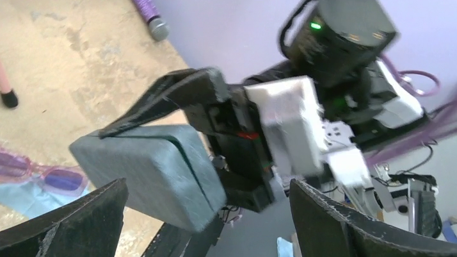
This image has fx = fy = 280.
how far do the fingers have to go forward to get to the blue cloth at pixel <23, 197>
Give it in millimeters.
108 millimeters in the pointing direction.
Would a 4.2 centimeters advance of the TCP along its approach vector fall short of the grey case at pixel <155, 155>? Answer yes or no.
No
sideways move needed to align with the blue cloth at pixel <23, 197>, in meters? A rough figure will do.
0.27 meters to the left to line up with the blue cloth at pixel <23, 197>.
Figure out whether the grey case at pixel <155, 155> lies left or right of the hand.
I'd say left.
